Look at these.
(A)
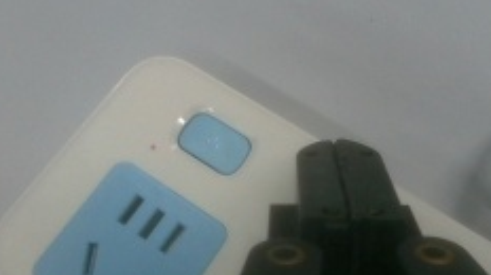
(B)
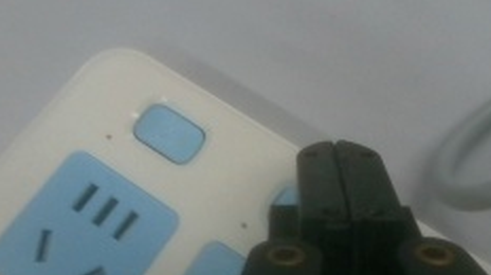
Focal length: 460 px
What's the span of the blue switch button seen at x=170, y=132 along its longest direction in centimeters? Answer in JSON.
{"result_cm": 1.8}

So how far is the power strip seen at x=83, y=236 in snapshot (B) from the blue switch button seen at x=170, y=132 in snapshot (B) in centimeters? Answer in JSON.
{"result_cm": 3.3}

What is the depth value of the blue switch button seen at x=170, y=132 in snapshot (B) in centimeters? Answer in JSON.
{"result_cm": 12.0}

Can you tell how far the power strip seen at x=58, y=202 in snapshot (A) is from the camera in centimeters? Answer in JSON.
{"result_cm": 11.2}

